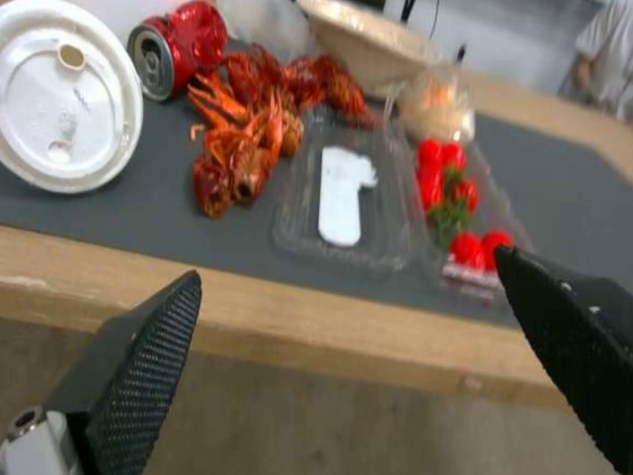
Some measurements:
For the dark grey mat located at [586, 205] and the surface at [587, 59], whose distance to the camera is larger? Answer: The surface at [587, 59] is further.
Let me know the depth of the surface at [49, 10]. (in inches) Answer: Its depth is about 7.4 inches.
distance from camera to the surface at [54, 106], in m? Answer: I'd say 0.198 meters.
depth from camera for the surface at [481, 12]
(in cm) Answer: I'd say 262.4 centimeters.
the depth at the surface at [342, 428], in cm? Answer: 97.4 centimeters.
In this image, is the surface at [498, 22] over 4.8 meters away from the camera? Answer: no
